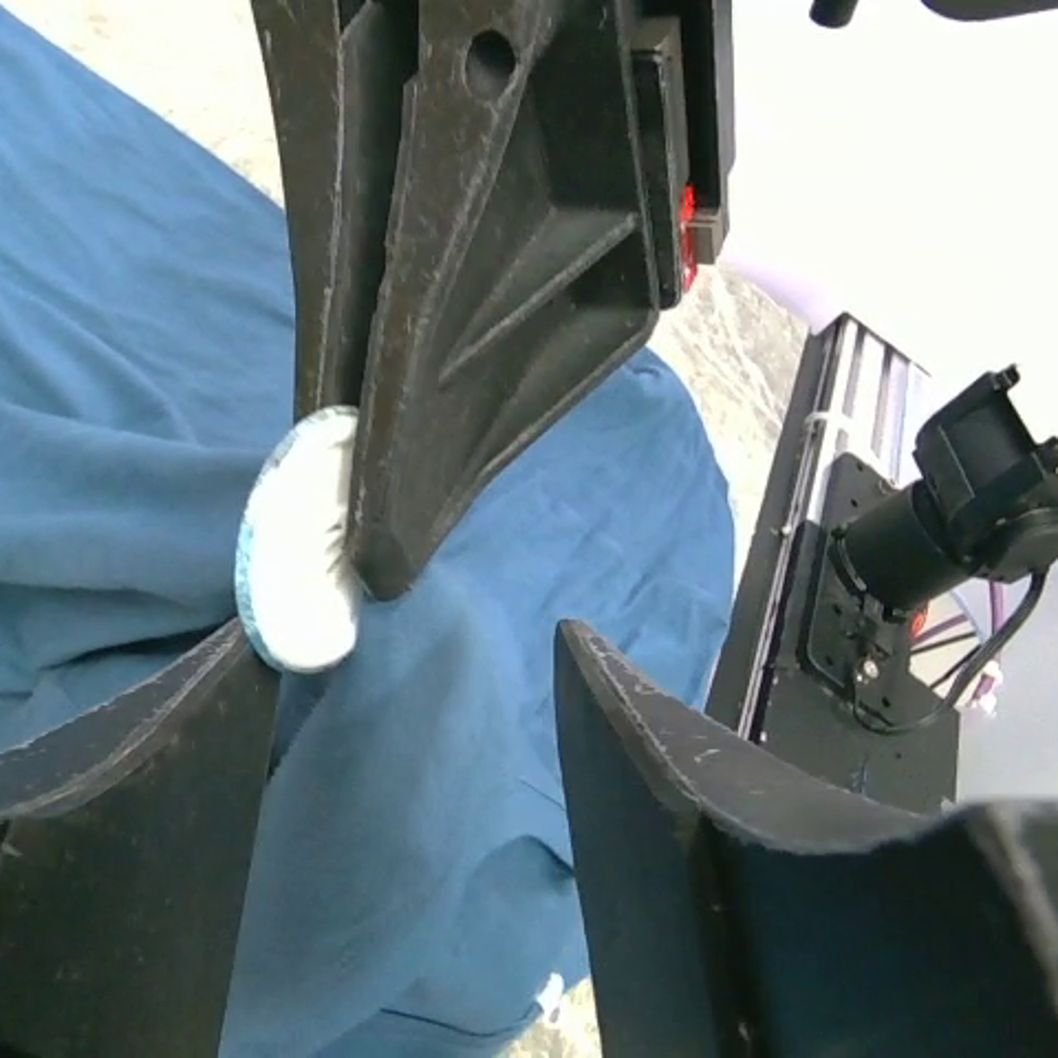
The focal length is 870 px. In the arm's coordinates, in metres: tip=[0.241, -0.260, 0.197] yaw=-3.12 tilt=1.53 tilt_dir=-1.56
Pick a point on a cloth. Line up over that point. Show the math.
Cloth: pixel (23, 314)
Going straight down, the gripper lands at: (213, 885)
Gap right in the image ≈ -0.123 m
Gap up in the image ≈ 0.216 m
Image right, in the arm's axes = (cos(yaw), sin(yaw)) = (cos(-3.12), sin(-3.12)) = (-1.000, -0.022)
Image up, in the arm's axes = (-sin(yaw), cos(yaw)) = (0.022, -1.000)
Move = gap right × image right + gap up × image up = -0.123 × (-1.000, -0.022) + 0.216 × (0.022, -1.000) = (0.128, -0.213) m
Target = tip + move = (0.241, -0.260) + (0.128, -0.213) = (0.369, -0.473) m
Length of the move = √(0.128² + (-0.213)²) = 0.249 m
Already lined up (within 0.02 m)? 0.249 ≥ 0.02, so no
